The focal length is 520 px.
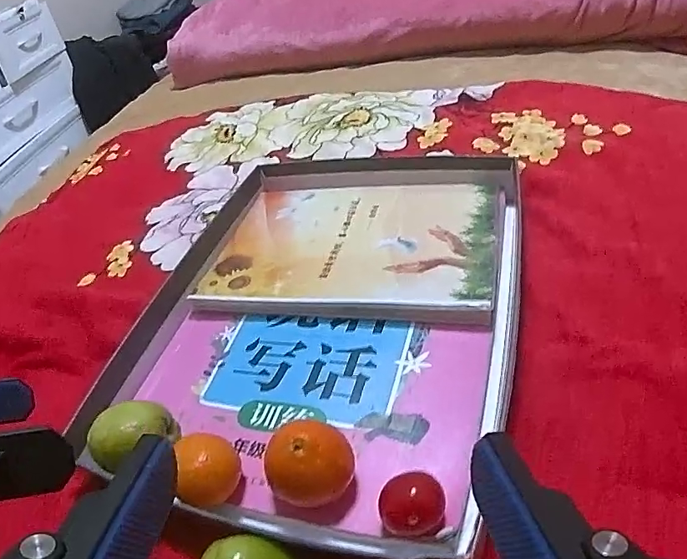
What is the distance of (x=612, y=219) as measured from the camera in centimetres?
32.2

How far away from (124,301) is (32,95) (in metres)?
1.357

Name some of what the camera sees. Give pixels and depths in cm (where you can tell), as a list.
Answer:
- green fruit (125, 433)
- red tomato (413, 504): 19.3 cm
- grey tray (509, 358): 23.3 cm

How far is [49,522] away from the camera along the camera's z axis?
23.8 cm

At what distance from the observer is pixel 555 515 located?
0.083 meters

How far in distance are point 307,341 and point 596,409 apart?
0.564 feet

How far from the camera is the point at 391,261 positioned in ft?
1.115

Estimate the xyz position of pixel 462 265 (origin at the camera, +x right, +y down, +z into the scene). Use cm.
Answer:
(7.6, -0.9, 32.2)

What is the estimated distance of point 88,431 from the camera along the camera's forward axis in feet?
0.871

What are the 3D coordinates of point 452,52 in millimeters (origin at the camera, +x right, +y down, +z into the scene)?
(159, -331, 682)

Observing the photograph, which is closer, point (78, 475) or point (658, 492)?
point (658, 492)

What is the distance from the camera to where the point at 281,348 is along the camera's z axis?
0.311 meters

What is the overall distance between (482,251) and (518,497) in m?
0.254

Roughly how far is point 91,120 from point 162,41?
49.4cm

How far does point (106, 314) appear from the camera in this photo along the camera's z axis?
372mm

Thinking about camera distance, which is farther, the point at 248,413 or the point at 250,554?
the point at 248,413

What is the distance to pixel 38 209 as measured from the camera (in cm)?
56.8

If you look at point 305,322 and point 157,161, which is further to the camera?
point 157,161
